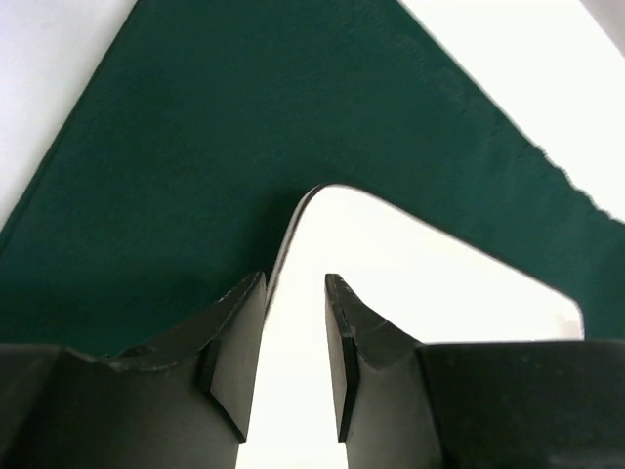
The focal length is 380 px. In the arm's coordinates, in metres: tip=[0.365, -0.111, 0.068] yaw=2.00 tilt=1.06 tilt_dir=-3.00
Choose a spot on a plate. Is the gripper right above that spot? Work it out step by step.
Plate: pixel (420, 283)
Spot straight below the gripper: (273, 281)
Gap right in the picture ≈ 0.100 m
Gap up in the picture ≈ -0.003 m
Picture right, in the arm's axes = (cos(yaw), sin(yaw)) = (cos(2.00), sin(2.00)) = (-0.416, 0.909)
Picture up, in the arm's axes = (-sin(yaw), cos(yaw)) = (-0.909, -0.416)
Move = gap right × picture right + gap up × picture up = 0.100 × (-0.416, 0.909) + (-0.003) × (-0.909, -0.416) = (-0.039, 0.092) m
Goal = tip + move = (0.365, -0.111) + (-0.039, 0.092) = (0.326, -0.019) m
Length of the move = √((-0.039)² + 0.092²) = 0.100 m
Lined up (within 0.02 m)? 0.100 ≥ 0.02, so no
